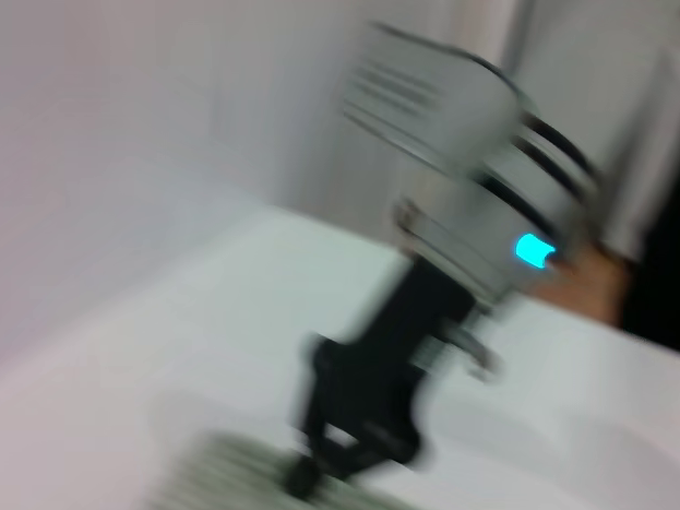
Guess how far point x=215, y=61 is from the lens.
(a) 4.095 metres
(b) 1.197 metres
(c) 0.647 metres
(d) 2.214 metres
(c) 0.647 metres

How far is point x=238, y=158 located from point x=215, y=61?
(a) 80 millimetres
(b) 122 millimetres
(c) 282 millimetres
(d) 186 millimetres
(b) 122 millimetres

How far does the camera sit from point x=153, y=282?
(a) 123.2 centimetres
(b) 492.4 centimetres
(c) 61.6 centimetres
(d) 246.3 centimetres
(c) 61.6 centimetres

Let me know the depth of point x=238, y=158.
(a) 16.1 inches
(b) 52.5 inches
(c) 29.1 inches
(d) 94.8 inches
(c) 29.1 inches

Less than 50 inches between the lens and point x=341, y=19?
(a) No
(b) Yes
(b) Yes

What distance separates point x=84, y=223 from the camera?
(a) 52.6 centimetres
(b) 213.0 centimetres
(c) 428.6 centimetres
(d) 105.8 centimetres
(a) 52.6 centimetres

